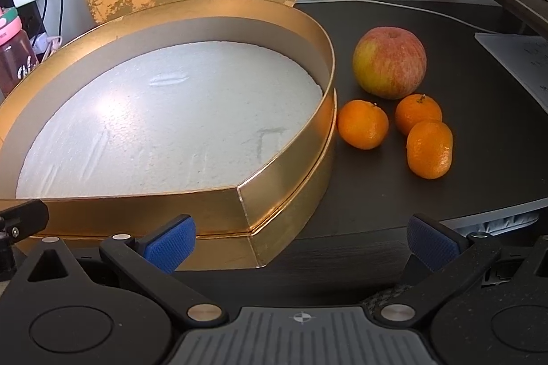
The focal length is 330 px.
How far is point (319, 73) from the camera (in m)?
0.320
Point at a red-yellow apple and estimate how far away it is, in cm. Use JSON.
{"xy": [389, 62], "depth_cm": 30.6}
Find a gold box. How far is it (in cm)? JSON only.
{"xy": [246, 223], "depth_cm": 18.1}
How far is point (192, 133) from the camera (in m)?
0.296
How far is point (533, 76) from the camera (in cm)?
37.3
